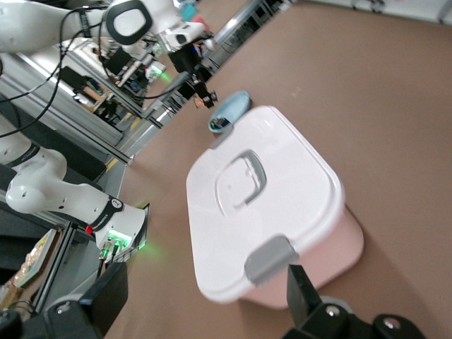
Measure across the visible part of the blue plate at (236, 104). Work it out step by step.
Physical size ≈ 18.4 cm
Edges: (210, 130), (248, 93)
Size in the image = sqrt((248 - 210)^2 + (130 - 93)^2) = 53 px
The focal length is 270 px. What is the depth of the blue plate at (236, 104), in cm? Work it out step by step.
Depth = focal length * physical size / size in the image = 270 * 18.4 / 53 = 93.7 cm
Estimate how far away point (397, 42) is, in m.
0.608
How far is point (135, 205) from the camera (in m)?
1.110
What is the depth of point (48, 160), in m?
0.796
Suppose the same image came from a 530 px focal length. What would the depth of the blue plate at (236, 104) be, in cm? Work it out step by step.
Depth = focal length * physical size / size in the image = 530 * 18.4 / 53 = 184.0 cm
